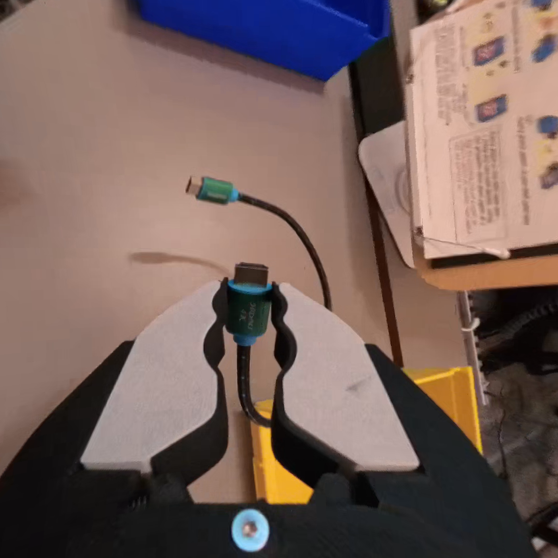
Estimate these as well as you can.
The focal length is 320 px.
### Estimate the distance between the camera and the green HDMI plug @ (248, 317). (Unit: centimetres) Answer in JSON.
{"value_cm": 13.5}

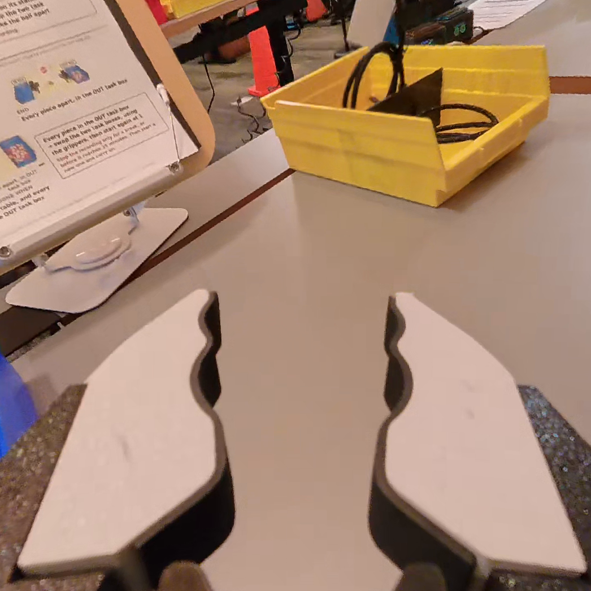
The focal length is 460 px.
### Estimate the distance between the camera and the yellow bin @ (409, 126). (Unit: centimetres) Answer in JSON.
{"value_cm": 47.4}

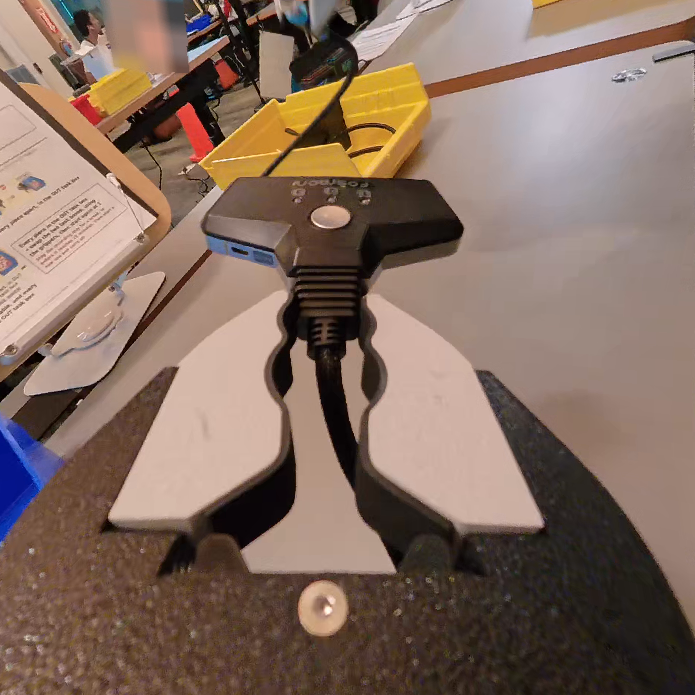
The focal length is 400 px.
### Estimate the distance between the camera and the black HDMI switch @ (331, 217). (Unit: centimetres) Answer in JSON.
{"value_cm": 14.8}

